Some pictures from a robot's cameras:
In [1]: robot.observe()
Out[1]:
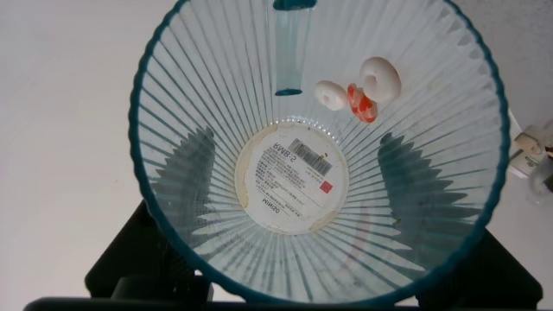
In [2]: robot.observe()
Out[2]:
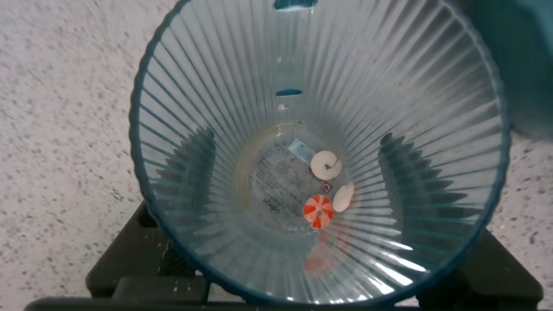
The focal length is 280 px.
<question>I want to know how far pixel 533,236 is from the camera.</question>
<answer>16.5 cm</answer>
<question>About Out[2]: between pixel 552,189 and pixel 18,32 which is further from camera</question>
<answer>Pixel 18,32</answer>
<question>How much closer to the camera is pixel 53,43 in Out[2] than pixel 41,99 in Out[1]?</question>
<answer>12.1 cm</answer>
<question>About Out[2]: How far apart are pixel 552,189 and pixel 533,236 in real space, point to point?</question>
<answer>3.2 cm</answer>
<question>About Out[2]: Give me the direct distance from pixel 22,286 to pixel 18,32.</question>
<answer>20.3 cm</answer>
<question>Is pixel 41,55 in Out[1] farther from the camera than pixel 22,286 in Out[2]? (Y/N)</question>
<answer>Y</answer>
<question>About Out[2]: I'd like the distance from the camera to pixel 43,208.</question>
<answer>19.9 cm</answer>
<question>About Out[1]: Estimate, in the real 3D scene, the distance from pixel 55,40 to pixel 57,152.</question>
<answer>14.2 cm</answer>
